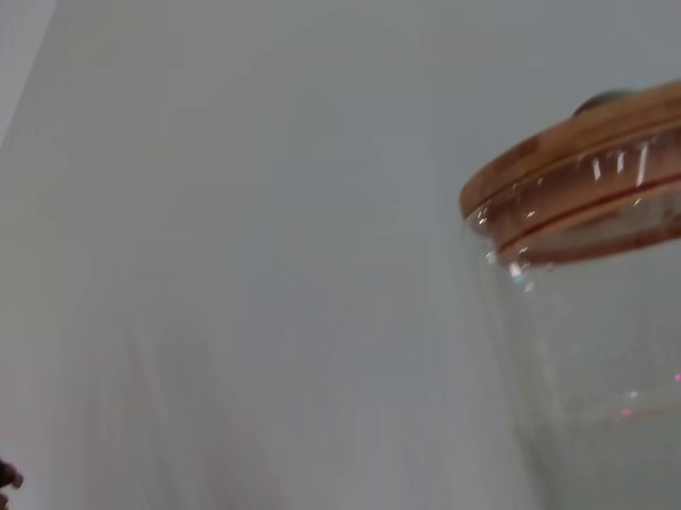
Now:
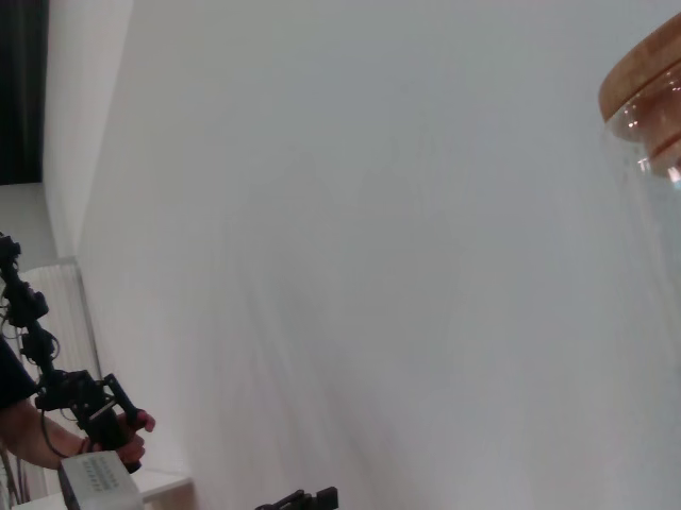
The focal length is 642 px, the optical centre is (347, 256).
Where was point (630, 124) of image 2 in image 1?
[480, 222]
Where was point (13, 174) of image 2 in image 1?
out of view
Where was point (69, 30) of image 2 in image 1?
out of view
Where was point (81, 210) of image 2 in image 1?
out of view
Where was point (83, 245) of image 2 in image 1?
out of view
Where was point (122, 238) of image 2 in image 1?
out of view
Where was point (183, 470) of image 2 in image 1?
out of view
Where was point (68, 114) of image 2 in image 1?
out of view
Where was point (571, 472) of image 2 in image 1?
out of view
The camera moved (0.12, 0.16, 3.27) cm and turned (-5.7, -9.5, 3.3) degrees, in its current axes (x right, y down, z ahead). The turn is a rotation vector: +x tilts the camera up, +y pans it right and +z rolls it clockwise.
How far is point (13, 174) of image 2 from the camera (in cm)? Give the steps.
Same point in image 1: out of view, so can't triangulate
Estimated depth ~ 352.4 cm
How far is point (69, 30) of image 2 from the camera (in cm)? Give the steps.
Same point in image 1: out of view, so can't triangulate
Estimated depth ~ 203.1 cm
